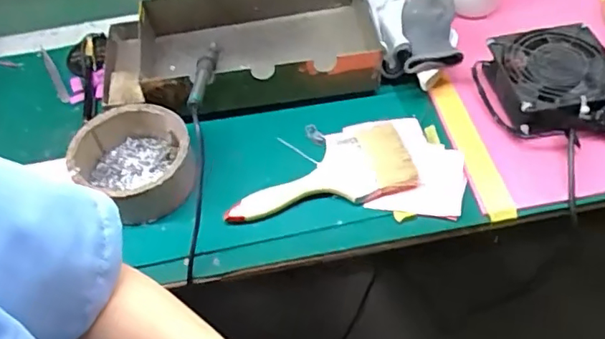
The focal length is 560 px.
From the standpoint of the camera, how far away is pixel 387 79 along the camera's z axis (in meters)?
0.67

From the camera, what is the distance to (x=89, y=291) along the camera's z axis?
34.9 cm

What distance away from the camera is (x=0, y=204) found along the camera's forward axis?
28.4 centimetres

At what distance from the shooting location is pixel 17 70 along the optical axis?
72.5 centimetres

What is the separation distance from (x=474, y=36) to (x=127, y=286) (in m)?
0.56

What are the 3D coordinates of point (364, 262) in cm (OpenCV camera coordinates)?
(12.7, 19.2, 115.1)

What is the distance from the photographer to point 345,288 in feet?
3.76

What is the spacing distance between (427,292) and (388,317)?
94 millimetres

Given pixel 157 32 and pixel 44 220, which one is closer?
pixel 44 220

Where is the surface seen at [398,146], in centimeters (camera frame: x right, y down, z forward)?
(10.1, -2.4, 59.0)

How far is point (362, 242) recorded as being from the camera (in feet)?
1.81

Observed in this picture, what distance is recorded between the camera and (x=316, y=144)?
24.52 inches

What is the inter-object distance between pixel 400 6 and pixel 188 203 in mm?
343

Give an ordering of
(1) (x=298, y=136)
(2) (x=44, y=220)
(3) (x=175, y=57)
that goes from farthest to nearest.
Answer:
1. (3) (x=175, y=57)
2. (1) (x=298, y=136)
3. (2) (x=44, y=220)

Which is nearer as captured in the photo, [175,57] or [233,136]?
[233,136]

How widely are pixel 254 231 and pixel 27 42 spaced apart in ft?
1.46

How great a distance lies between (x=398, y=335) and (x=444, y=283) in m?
0.14

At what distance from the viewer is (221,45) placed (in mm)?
702

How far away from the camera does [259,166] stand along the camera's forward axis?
614 millimetres

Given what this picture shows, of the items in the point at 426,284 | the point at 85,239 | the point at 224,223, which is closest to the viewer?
the point at 85,239

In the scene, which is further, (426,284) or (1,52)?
(426,284)

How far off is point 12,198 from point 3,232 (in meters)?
0.02

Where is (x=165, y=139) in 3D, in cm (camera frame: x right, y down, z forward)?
(-15.3, -3.3, 62.6)
